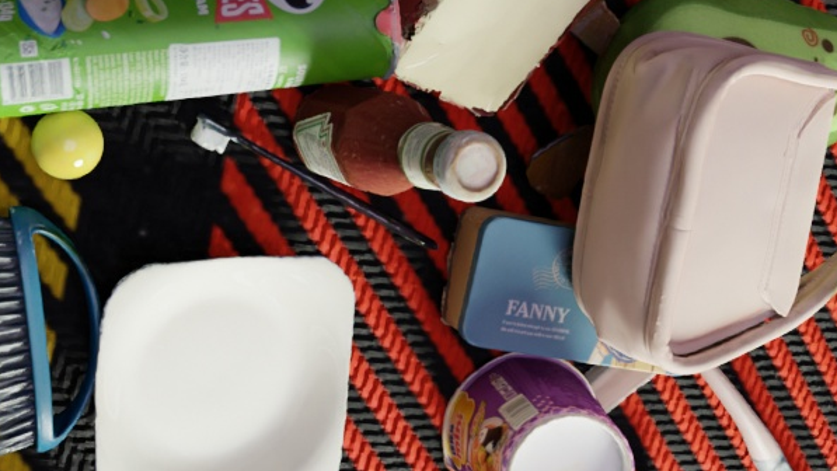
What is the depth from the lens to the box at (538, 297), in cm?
83.7
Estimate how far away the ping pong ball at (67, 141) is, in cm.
73.0
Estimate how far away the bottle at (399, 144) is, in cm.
70.6
